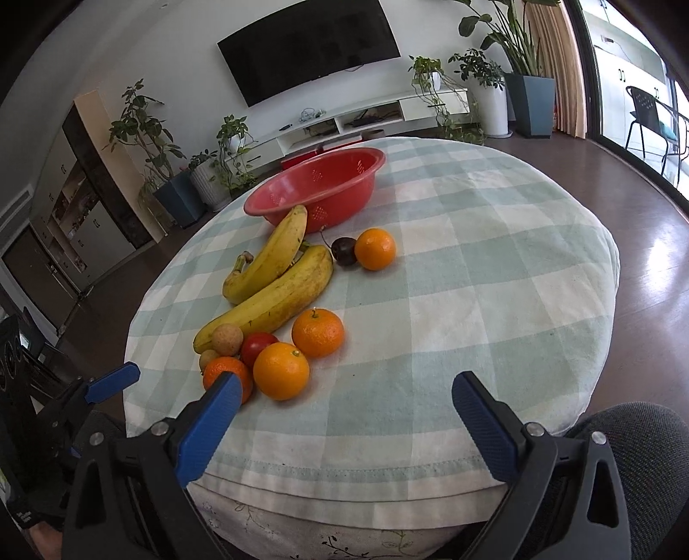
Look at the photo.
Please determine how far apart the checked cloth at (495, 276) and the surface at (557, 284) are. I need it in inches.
Looks like 2.2 in.
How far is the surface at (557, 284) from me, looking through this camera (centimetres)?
It's roughly 15.9 cm from the lens.
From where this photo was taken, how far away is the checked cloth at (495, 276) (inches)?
Roughly 7.4 in from the viewpoint.
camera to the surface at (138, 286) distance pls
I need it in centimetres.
That's 191.4 cm.
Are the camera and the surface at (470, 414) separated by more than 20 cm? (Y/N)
N
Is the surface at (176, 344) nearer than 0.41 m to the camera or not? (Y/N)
Y
